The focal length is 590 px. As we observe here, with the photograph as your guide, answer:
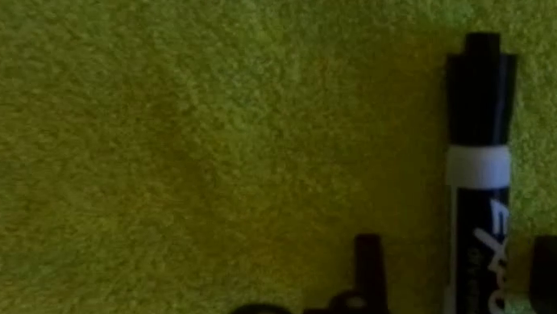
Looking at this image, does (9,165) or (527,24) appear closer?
(527,24)

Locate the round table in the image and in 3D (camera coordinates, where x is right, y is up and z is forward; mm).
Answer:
(155, 178), at (-36, -7, 182)

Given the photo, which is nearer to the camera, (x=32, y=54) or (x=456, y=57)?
(x=456, y=57)

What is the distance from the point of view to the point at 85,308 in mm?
194

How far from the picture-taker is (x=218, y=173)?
177 mm

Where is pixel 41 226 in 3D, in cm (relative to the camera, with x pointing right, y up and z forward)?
(-7.2, -2.2, 19.2)

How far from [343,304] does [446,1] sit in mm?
87

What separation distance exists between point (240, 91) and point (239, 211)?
35 mm

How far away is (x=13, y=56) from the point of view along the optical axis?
18.5 cm

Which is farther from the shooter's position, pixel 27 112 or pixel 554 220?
pixel 27 112

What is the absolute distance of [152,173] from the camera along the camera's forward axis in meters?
0.182

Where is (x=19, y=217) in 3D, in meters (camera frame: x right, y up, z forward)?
(-0.079, -0.019, 0.193)

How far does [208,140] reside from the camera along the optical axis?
6.95 inches

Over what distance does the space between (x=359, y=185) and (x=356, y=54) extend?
37 mm

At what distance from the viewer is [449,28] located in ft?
0.518

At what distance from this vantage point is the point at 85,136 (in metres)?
0.184

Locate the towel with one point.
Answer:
(209,133)

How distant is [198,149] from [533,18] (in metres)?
0.100

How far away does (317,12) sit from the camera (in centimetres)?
16.5
